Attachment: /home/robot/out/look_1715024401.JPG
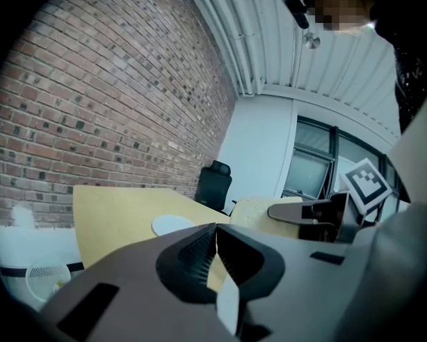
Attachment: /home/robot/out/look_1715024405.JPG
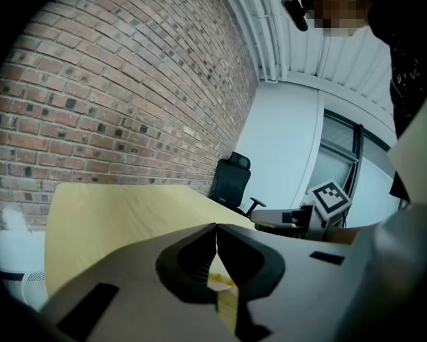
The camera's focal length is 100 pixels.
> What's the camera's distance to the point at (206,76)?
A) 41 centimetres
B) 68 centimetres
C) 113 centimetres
B
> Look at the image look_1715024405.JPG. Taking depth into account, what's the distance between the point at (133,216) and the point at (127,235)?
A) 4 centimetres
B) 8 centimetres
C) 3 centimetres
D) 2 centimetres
B
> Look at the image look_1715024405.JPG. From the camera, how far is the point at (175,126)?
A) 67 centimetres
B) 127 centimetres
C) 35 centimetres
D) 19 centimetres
A
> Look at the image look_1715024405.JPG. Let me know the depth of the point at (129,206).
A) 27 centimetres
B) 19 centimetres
A
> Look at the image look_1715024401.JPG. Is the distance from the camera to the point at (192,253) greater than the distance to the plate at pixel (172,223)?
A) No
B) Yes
A
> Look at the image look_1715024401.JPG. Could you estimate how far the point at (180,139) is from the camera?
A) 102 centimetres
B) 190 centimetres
A
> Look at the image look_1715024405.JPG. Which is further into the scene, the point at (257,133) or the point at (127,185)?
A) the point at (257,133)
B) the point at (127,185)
A
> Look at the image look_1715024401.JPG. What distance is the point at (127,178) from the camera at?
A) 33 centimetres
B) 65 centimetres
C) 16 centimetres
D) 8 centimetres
B
